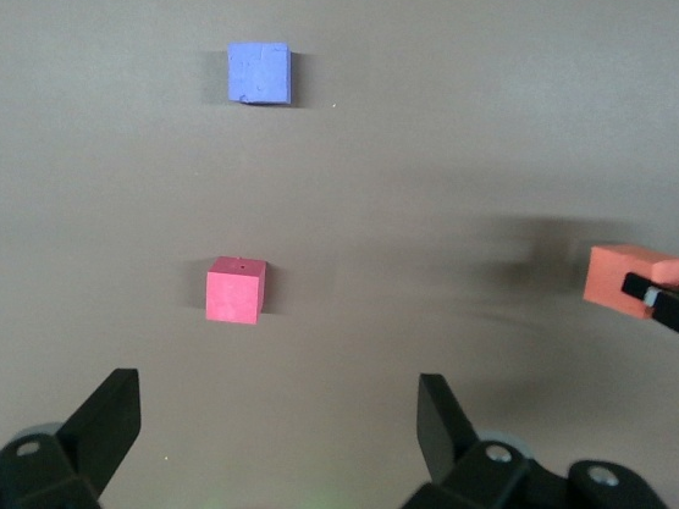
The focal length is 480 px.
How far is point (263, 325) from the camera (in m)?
0.612
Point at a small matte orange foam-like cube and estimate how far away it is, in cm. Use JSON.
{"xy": [613, 261], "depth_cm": 47.7}
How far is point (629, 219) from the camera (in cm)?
56.5
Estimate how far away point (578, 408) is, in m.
0.619
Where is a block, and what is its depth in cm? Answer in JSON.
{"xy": [236, 280], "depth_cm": 53.8}
